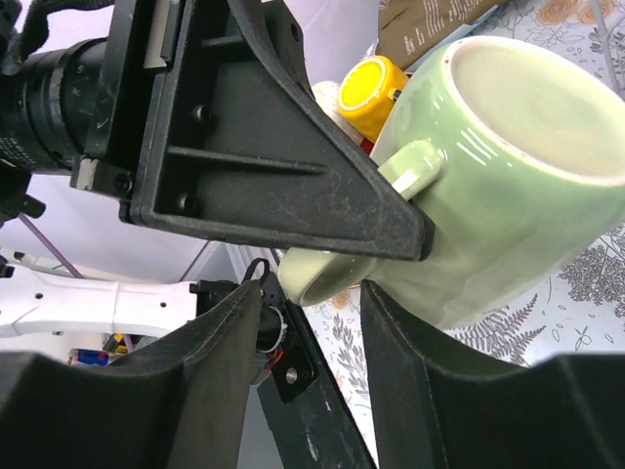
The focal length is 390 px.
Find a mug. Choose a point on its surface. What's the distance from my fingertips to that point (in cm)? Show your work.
Where the fingertips would meet: at (309, 288), depth: about 14.9 cm
Mug: at (520, 129), depth: about 11.4 cm
Ahead = object depth - fingertip depth = 11.4 - 14.9 = -3.5 cm
Right of the fingertips: about 6.4 cm
Down from the fingertips: about -5.2 cm
Straight-line distance = sqrt(ahead^2 + right^2 + down^2) = sqrt((-3.5)^2 + 6.4^2 + (-5.2)^2) = 9.0 cm
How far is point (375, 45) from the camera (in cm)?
60.3
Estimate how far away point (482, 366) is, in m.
0.07
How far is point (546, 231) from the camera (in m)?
0.10
